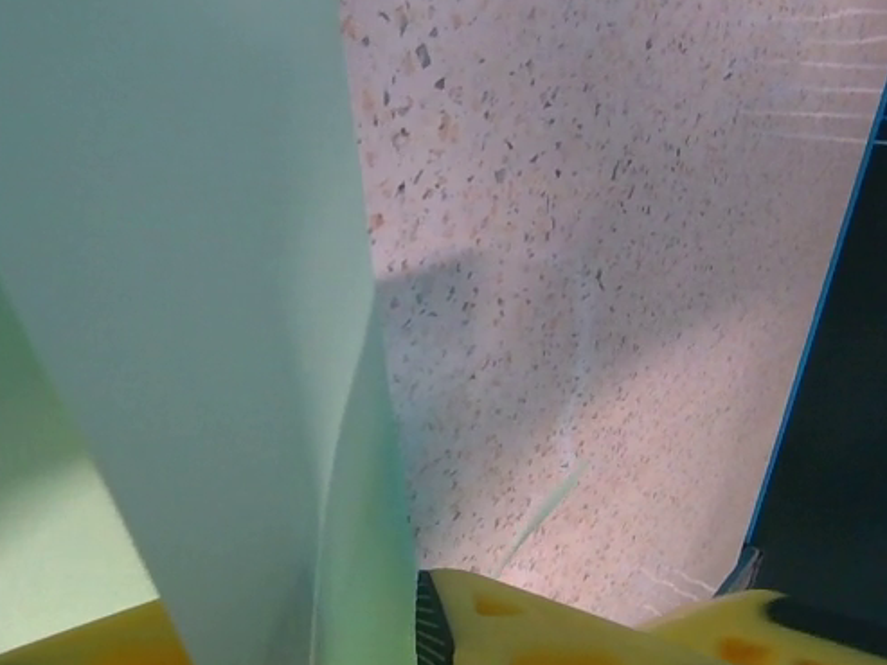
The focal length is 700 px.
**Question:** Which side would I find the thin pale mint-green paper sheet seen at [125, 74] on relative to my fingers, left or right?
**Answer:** left

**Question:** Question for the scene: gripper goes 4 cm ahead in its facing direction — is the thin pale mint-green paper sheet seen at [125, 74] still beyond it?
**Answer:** No

